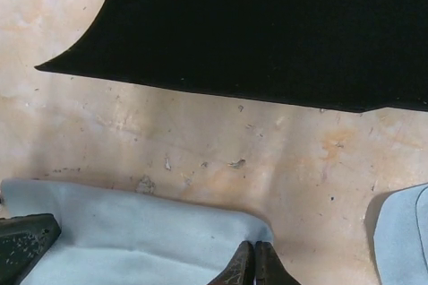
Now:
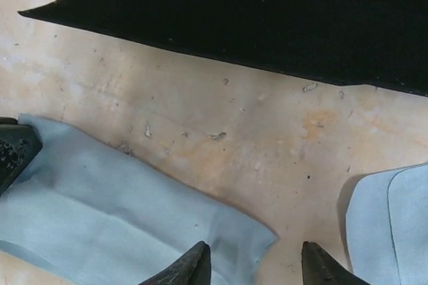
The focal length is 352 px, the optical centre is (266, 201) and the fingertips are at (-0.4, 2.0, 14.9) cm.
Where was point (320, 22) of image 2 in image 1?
[332, 41]
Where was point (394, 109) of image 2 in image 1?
[417, 123]
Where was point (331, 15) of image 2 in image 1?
[344, 32]
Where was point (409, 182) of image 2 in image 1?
out of view
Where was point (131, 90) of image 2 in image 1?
[148, 125]
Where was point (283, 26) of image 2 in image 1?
[295, 49]
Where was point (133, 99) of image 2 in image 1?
[151, 132]
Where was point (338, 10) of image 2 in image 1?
[350, 26]
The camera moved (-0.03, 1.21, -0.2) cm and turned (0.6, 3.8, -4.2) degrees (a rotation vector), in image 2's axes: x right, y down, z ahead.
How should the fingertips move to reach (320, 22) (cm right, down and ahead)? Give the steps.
Same point in image 1: (332, 41)
Lens distortion: small
Corrected for the turn = (332, 41) rotated by (-0.6, -3.8, 4.2) degrees = (319, 52)
Disparity in y = 52 - 22 = 30 px
Pixels from centre = 52 - 201 = -149 px
Depth = (focal length * move down - pixels from centre * move ahead) / disparity = (352 * 1.21 - (-149) * (-0.2)) / 30 = (425.92 - 29.8) / 30 = 396.12 / 30 = 13.2 cm
Right of the camera = (x - centre x) * depth / focal length = (320 - 266) * 13.2 / 352 = 2.0 cm
Down from the camera = (y - centre y) * depth / focal length = (22 - 201) * 13.2 / 352 = -6.7 cm
Offset = (right, down, depth) - fingertips = (2.0, -6.7, 13.2) - (-0.4, 2.0, 14.9) = (2.4, -8.7, -1.7) cm
Between the fingers? no
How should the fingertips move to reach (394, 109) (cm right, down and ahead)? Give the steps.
Same point in image 1: (417, 123)
Lens distortion: small
Corrected for the turn = (417, 123) rotated by (-0.6, -3.8, 4.2) degrees = (395, 139)
Disparity in y = 139 - 109 = 30 px
Pixels from centre = 139 - 201 = -62 px
Depth = (focal length * move down - pixels from centre * move ahead) / disparity = (352 * 1.21 - (-62) * (-0.2)) / 30 = (425.92 - 12.4) / 30 = 413.52 / 30 = 13.8 cm
Right of the camera = (x - centre x) * depth / focal length = (394 - 266) * 13.8 / 352 = 5.0 cm
Down from the camera = (y - centre y) * depth / focal length = (109 - 201) * 13.8 / 352 = -3.6 cm
Offset = (right, down, depth) - fingertips = (5.0, -3.6, 13.8) - (-0.4, 2.0, 14.9) = (5.4, -5.6, -1.1) cm
Between the fingers? no
